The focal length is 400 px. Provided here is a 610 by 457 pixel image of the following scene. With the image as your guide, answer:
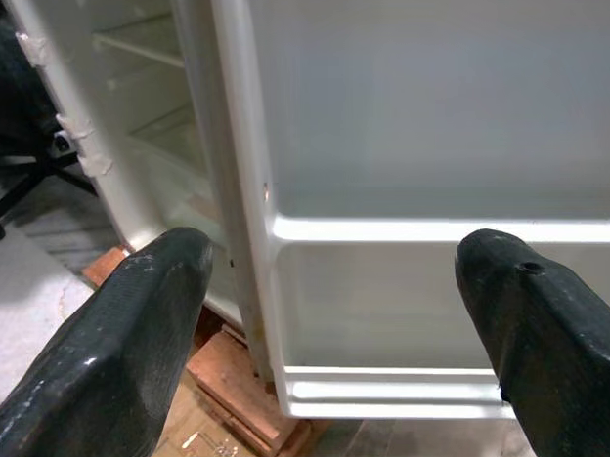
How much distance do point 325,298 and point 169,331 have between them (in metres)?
0.34

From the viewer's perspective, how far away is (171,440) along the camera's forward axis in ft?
2.63

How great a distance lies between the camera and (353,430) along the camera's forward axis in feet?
2.67

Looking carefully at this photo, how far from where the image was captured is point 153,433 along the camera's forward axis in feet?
0.24

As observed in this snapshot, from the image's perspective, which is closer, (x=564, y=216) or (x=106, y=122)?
(x=564, y=216)

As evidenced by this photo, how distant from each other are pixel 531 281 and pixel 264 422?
0.67m

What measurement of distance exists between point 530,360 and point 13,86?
117.9 cm

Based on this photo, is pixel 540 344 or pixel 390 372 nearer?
pixel 540 344

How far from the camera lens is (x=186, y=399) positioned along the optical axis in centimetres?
85.6

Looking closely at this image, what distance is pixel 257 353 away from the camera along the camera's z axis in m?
0.59

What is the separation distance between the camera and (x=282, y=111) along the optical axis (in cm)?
27.8

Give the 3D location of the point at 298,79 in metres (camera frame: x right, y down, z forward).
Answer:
(-0.004, -0.100, 0.263)

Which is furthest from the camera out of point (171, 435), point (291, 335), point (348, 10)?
point (171, 435)

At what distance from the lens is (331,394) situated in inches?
20.62

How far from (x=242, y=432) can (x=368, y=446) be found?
0.26 m

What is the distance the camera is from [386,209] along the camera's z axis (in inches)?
13.44

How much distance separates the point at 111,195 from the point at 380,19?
682 mm

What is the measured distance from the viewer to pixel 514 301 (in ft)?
0.25

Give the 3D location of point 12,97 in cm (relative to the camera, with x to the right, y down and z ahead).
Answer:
(-68.5, -30.8, 93.1)

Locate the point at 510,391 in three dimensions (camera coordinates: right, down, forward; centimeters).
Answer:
(4.1, 3.2, 7.7)

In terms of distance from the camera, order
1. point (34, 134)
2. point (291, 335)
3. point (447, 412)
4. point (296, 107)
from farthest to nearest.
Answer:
point (34, 134) → point (447, 412) → point (291, 335) → point (296, 107)

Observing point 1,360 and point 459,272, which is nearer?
point 459,272

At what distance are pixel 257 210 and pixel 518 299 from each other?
229 millimetres
